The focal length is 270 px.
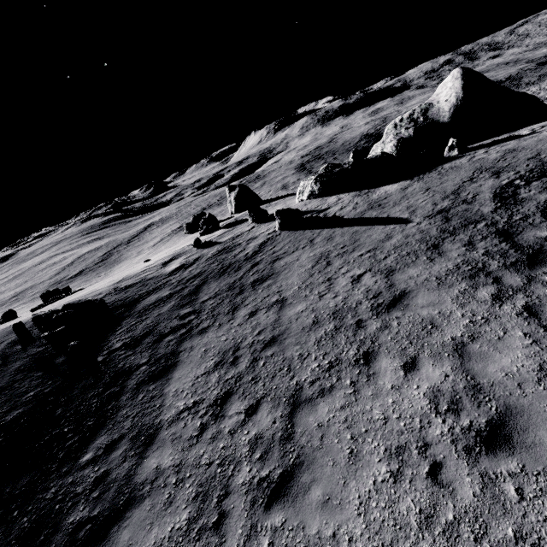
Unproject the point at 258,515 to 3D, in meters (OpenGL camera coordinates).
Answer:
(-0.28, -4.58, -5.17)

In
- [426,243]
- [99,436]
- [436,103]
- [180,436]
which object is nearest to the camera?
[180,436]

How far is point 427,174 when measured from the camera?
17.8m

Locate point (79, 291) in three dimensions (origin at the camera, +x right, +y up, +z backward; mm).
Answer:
(-17087, -1622, -24141)

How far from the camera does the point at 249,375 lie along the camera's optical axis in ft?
26.7

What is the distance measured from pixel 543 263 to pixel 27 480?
15.5 m

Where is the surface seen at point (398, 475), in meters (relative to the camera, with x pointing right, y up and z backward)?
(2.26, -3.65, -4.94)

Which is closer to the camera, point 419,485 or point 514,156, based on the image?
point 419,485

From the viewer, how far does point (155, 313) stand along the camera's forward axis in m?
13.2

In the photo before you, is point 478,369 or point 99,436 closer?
point 478,369

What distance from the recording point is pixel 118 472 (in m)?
6.89

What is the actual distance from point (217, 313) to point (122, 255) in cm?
5436

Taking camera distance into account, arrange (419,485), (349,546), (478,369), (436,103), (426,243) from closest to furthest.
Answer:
(349,546), (419,485), (478,369), (426,243), (436,103)

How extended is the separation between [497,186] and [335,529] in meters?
14.9

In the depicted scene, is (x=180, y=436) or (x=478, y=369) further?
(x=180, y=436)

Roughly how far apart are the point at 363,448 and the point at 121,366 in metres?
8.97

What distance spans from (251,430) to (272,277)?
23.0ft

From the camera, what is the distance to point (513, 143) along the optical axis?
57.1 ft

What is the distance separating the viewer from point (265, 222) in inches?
820

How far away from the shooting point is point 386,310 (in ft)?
27.7

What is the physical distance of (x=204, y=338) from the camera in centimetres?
1046

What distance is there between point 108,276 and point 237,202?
20.4 meters

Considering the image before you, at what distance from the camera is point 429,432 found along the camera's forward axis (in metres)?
5.34
